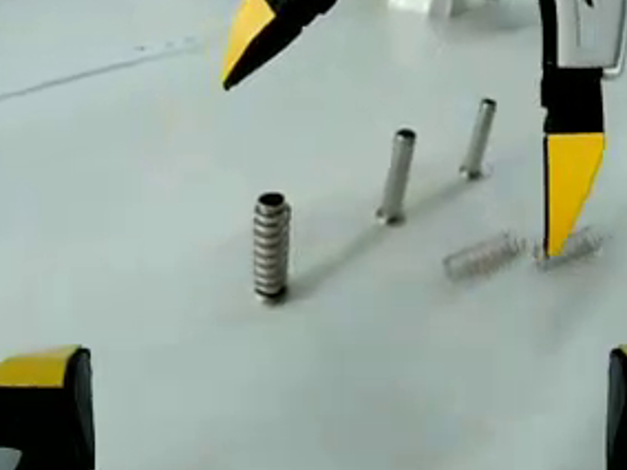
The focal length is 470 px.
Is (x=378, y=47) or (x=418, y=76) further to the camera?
(x=378, y=47)

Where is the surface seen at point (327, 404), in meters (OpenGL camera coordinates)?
(0.005, -0.069, -0.181)

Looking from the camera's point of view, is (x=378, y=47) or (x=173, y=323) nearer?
(x=173, y=323)

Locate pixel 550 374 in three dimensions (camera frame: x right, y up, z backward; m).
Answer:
(0.107, -0.068, -0.191)

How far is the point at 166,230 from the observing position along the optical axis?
0.253m

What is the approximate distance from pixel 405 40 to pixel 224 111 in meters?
0.301

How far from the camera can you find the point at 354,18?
619 mm

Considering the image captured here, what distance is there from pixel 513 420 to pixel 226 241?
6.65 inches

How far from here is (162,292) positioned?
0.219 m

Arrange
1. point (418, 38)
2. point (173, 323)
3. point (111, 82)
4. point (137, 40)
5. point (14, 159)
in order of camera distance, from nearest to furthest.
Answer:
point (173, 323), point (14, 159), point (111, 82), point (137, 40), point (418, 38)

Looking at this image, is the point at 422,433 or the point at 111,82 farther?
the point at 111,82

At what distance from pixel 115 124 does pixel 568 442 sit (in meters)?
0.361

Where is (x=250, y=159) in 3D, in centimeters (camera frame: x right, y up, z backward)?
(-4.3, 5.1, -31.4)

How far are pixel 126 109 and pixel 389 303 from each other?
0.892 ft

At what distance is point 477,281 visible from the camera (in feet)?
0.777

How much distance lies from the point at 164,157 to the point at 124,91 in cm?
12.8

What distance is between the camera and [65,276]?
21.9 centimetres

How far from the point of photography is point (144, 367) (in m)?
0.187

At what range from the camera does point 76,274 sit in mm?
221

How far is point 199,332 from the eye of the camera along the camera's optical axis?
205 mm

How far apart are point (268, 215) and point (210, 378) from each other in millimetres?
73

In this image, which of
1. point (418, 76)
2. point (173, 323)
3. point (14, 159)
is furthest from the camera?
point (418, 76)

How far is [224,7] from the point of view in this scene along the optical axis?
63.2 centimetres
